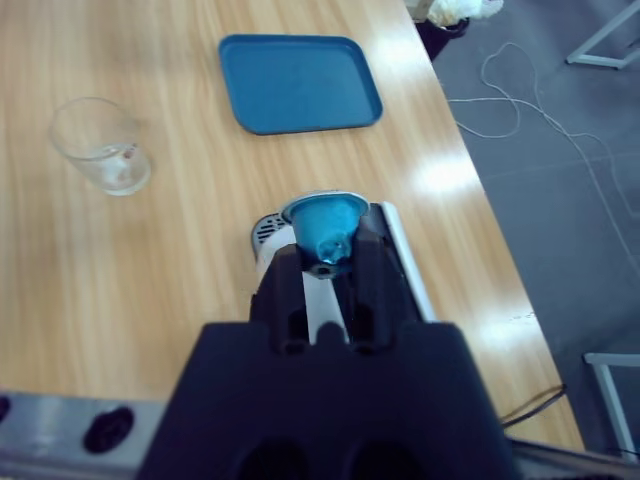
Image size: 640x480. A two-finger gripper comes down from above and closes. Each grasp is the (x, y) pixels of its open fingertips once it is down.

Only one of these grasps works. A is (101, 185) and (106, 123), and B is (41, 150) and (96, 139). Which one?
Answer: B

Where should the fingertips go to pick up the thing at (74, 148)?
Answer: [[64, 163], [141, 144]]

